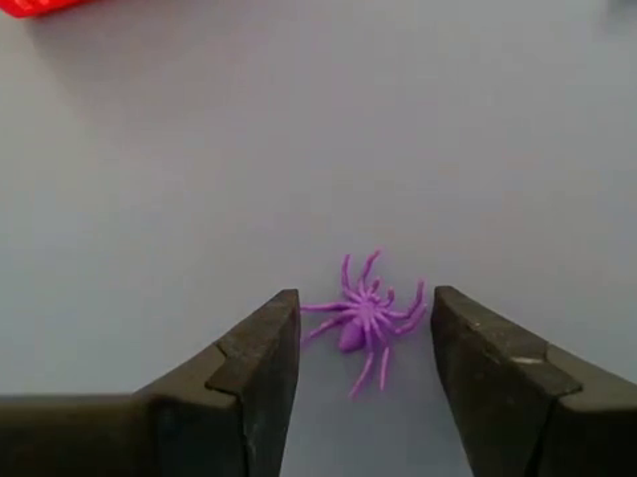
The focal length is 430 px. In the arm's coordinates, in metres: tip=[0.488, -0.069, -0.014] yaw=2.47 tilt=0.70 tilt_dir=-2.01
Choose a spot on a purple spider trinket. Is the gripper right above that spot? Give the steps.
Purple spider trinket: at (365, 318)
Where the gripper would land: (370, 310)
Error right in the picture ≈ -0.002 m
Error up in the picture ≈ -0.003 m
Picture right, in the arm's axes = (cos(yaw), sin(yaw)) = (cos(2.47), sin(2.47)) = (-0.783, 0.622)
Picture up, in the arm's axes = (-sin(yaw), cos(yaw)) = (-0.622, -0.783)
Move = error right · picture right + error up · picture up = -0.002 · (-0.783, 0.622) + (-0.003) · (-0.622, -0.783) = (0.003, 0.001) m
Goal = tip + move = (0.488, -0.069) + (0.003, 0.001) = (0.491, -0.068) m
Distance to move = √(0.003² + 0.001²) = 0.003 m
Lined up (within 0.02 m)? 0.003 < 0.02, so yes
